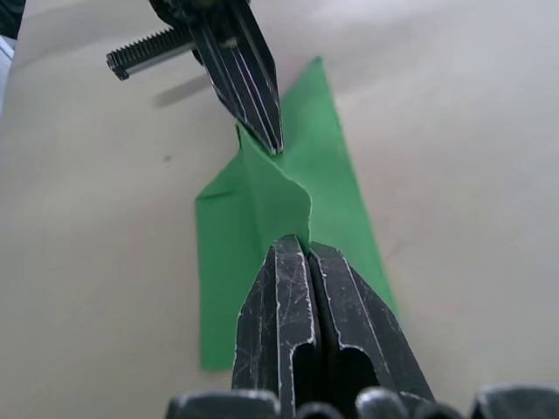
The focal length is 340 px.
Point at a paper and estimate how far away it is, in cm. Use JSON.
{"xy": [301, 191], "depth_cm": 11.4}
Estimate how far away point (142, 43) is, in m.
0.167
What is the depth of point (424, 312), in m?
0.117
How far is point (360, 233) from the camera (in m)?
0.133
